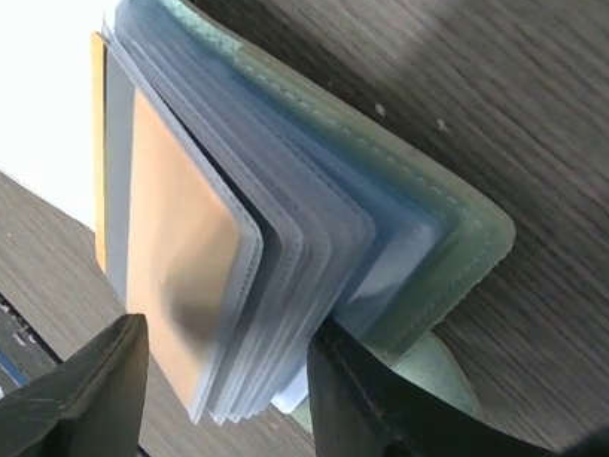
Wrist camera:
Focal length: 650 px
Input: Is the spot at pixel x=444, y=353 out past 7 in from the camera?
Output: No
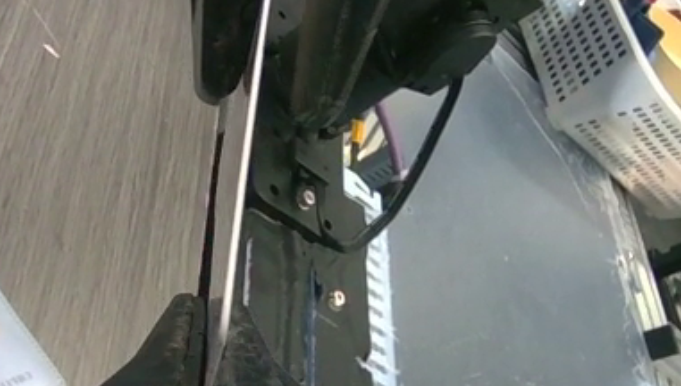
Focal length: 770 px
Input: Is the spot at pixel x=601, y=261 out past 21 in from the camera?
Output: Yes
